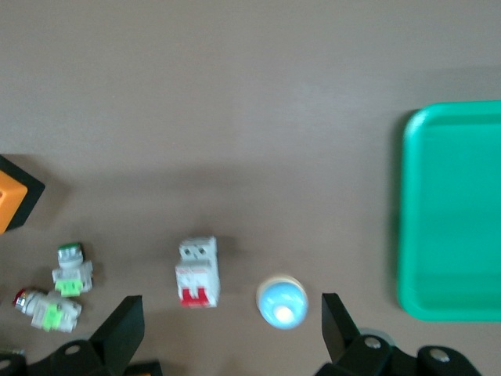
approach-axis distance from fingertips to the circuit breaker at (197, 274):
173 mm
the green tray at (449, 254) sideways distance from gripper:
right 269 mm
the green tray forward offset from fingertips along the approach axis:
219 mm
the circuit breaker at (197, 274) lateral offset from jaws:
left 49 mm
